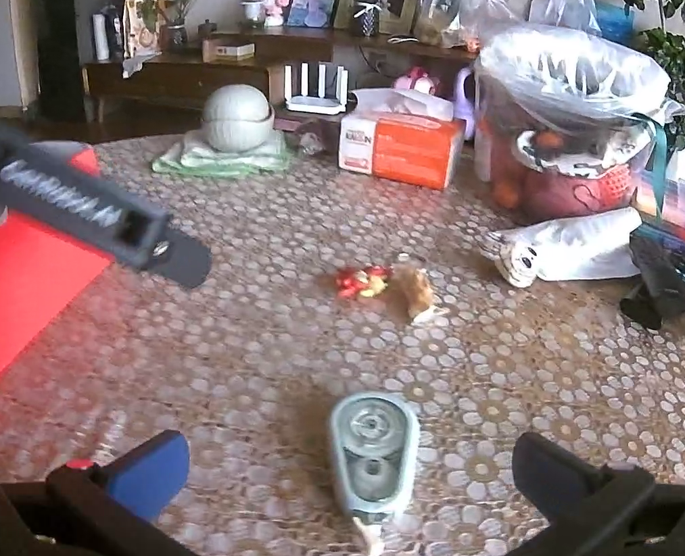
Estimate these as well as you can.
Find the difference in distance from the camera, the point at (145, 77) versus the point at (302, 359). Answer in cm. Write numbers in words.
one hundred seventy-nine centimetres
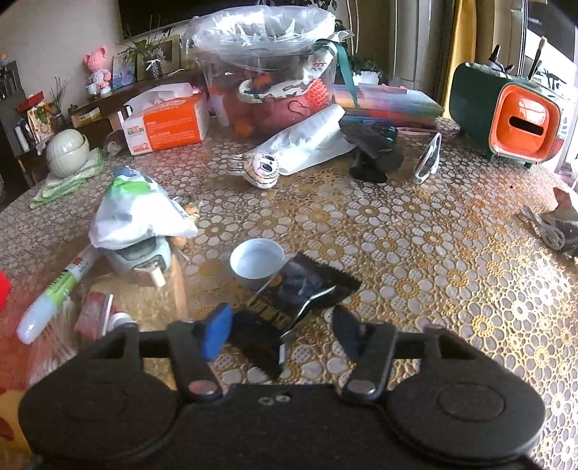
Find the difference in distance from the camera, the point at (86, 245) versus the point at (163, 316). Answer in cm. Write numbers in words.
nine centimetres
